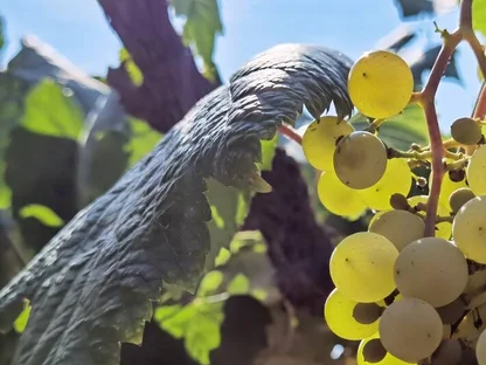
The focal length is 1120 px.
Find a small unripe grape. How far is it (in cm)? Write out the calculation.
Pixel: (360, 159)
Edge pixels: (352, 187), (367, 132)
Span in the image = √((367 − 352)² + (187 − 132)²) = 57 px
Real span ≈ 1.2 cm
Depth = focal length × real span ÷ span in the image = 1120 × 1.2 ÷ 57 = 23.6 cm
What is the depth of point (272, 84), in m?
0.245
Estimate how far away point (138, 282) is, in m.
0.234
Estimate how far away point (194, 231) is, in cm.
23.6
